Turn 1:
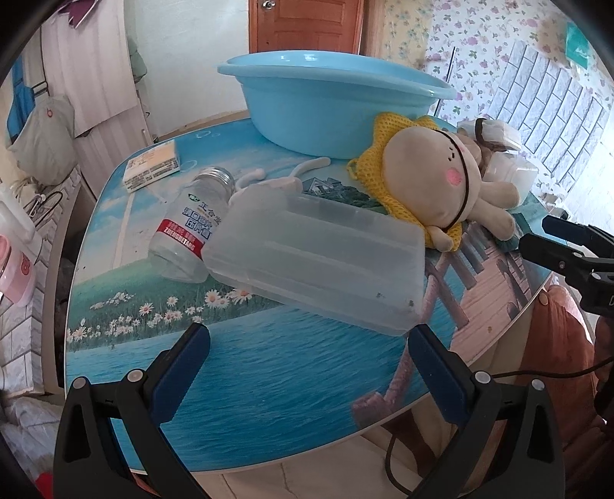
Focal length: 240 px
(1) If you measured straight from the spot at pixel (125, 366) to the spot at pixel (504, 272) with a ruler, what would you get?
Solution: approx. 27.9 centimeters
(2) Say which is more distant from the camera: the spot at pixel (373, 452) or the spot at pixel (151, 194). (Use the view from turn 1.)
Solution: the spot at pixel (151, 194)
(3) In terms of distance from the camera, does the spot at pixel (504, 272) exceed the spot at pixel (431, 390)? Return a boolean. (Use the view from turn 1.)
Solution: true
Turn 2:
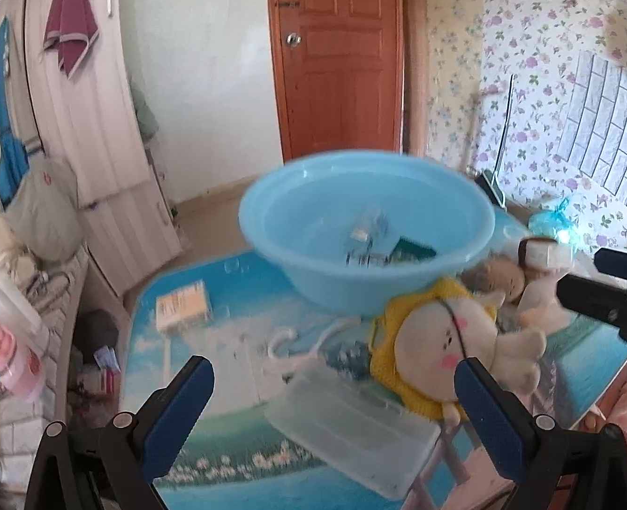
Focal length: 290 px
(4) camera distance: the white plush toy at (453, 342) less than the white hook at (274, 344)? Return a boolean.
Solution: true
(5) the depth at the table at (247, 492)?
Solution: approx. 15.2 centimeters
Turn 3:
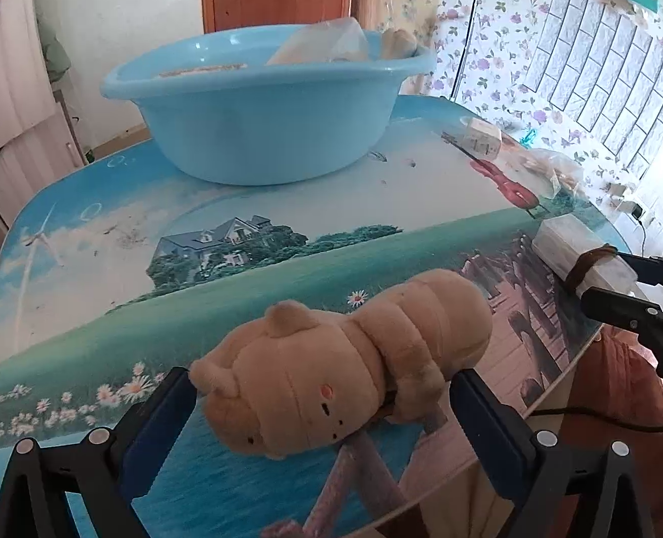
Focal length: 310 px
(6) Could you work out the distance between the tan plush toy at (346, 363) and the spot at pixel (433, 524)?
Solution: approx. 8.2 centimeters
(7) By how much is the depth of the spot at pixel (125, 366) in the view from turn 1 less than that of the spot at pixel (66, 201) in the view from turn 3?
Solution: 10.5 centimeters
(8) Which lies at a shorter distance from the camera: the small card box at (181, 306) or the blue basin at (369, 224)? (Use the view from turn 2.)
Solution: the small card box
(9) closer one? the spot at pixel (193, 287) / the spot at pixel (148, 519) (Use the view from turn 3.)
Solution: the spot at pixel (148, 519)
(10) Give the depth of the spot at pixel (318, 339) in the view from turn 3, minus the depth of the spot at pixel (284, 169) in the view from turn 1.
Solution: -11.0 centimeters
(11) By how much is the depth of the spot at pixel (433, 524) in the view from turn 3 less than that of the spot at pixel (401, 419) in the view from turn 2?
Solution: 7.6 centimeters
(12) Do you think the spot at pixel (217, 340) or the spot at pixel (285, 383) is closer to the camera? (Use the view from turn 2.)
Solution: the spot at pixel (285, 383)
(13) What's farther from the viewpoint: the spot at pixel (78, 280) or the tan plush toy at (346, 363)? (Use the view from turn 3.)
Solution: the spot at pixel (78, 280)
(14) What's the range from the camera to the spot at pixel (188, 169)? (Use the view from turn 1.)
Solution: approx. 20.6 centimeters
